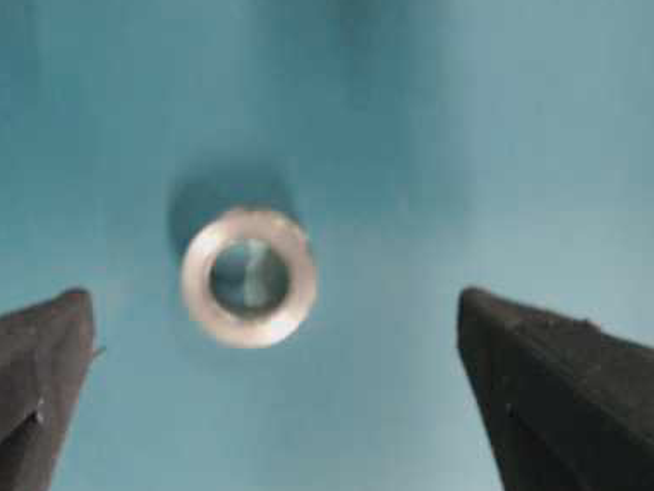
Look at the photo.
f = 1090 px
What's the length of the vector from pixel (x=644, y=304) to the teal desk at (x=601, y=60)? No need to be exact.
In the real scene, pixel (x=644, y=304) and the teal desk at (x=601, y=60) are separated by 2 inches, point to point.

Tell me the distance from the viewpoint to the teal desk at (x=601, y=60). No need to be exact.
From the viewpoint of this photo, the teal desk at (x=601, y=60) is 8 inches away.

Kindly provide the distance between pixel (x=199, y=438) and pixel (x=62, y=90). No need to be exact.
The estimated distance from pixel (x=62, y=90) to pixel (x=199, y=438) is 3 inches.

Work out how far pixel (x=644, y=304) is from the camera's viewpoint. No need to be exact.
The z-distance from the camera to pixel (x=644, y=304) is 8 inches.

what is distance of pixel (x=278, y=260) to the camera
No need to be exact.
Looking through the camera, pixel (x=278, y=260) is about 8 inches away.

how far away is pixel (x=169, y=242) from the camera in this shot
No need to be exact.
The distance from the camera to pixel (x=169, y=242) is 8 inches.

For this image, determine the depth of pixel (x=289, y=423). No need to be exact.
The camera is separated from pixel (x=289, y=423) by 8 inches.

